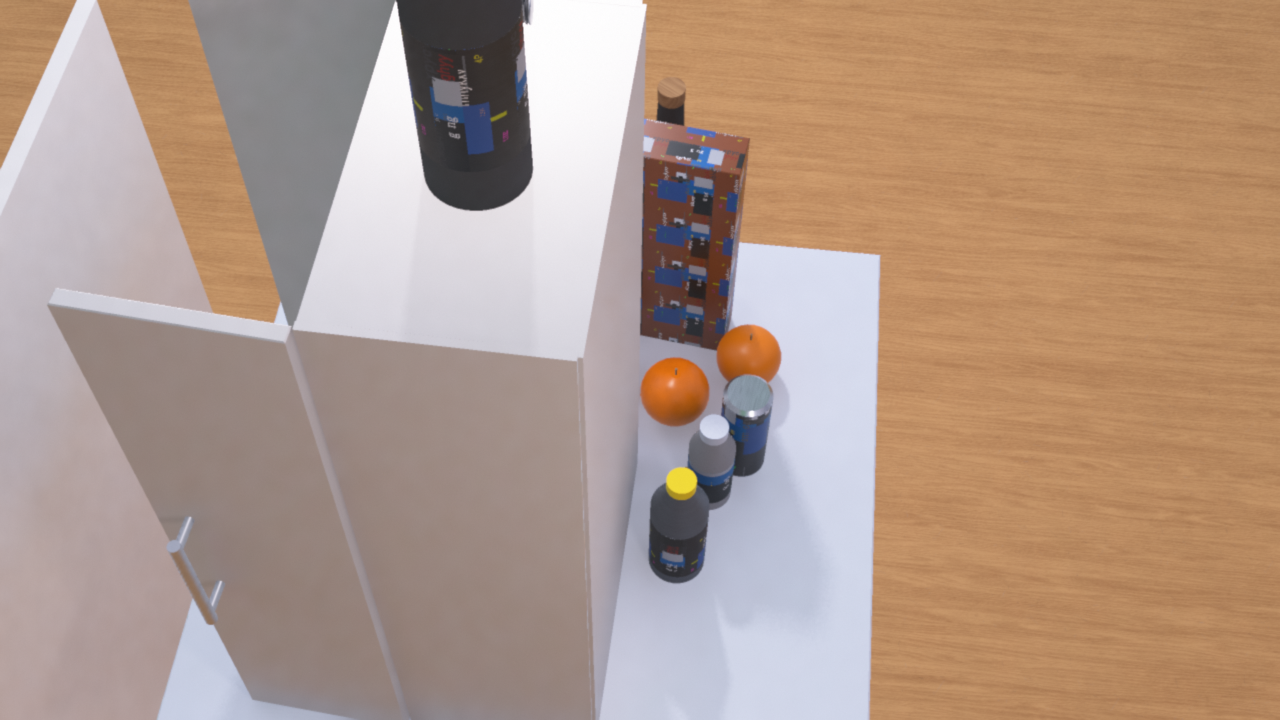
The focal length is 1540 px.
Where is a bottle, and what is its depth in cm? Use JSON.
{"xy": [678, 527], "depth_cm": 153.6}
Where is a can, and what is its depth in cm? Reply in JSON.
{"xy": [748, 420], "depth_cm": 160.7}
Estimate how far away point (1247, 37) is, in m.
3.049
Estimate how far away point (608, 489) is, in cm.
132.3
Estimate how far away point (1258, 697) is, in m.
2.270
